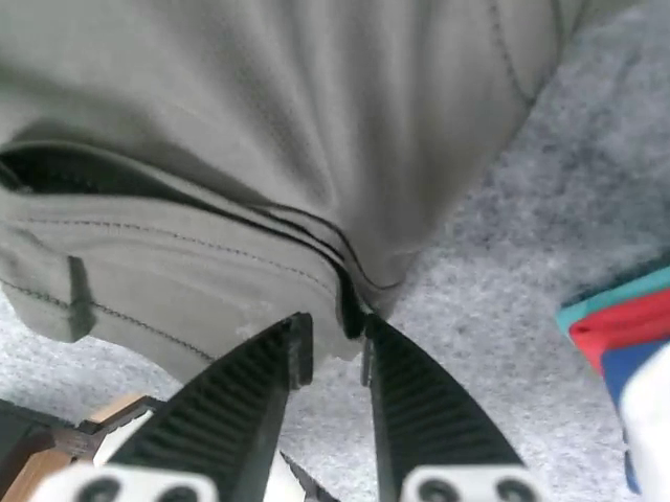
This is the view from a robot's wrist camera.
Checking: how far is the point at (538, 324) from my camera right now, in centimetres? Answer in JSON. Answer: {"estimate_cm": 15}
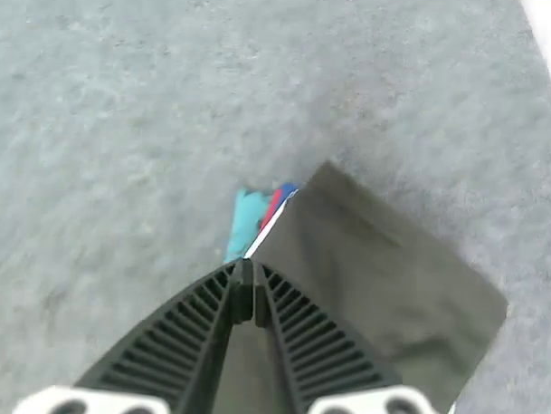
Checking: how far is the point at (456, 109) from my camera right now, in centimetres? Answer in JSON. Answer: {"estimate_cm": 37}
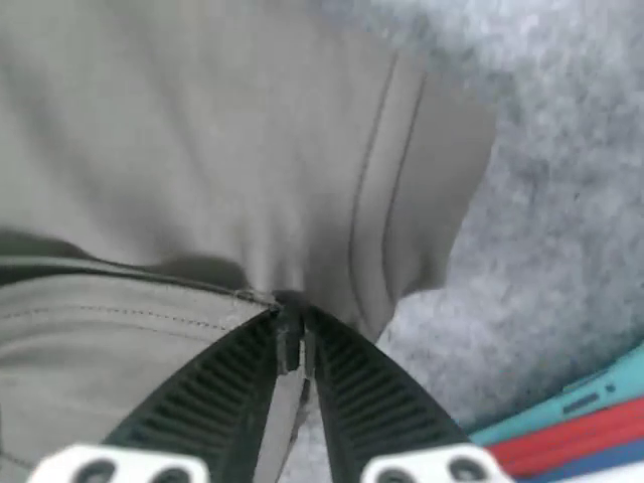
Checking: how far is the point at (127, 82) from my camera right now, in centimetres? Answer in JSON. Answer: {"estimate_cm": 11}
